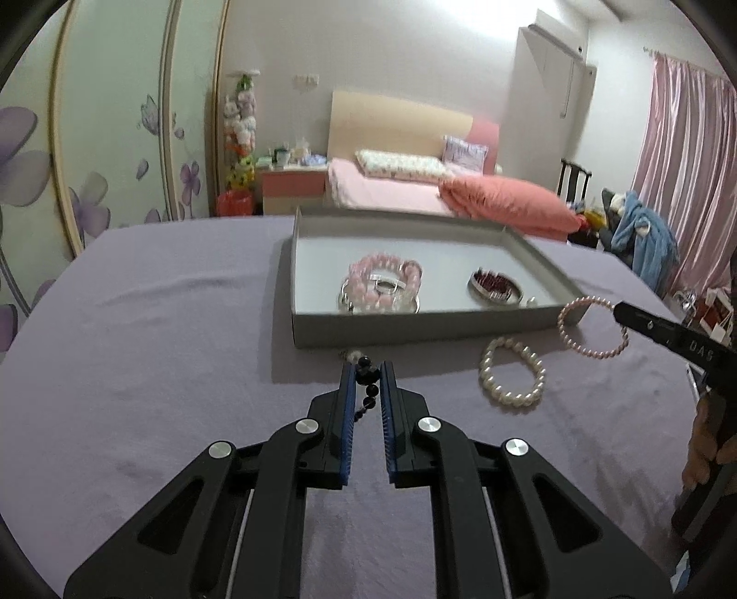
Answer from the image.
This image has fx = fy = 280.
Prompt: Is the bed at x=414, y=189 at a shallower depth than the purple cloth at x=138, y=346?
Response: No

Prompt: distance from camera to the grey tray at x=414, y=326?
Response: 8.3 inches

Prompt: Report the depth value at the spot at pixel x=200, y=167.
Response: 59.0 inches

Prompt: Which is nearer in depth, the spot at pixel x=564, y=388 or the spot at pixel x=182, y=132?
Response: The spot at pixel x=564, y=388

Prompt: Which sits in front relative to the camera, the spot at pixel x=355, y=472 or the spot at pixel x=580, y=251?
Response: The spot at pixel x=355, y=472

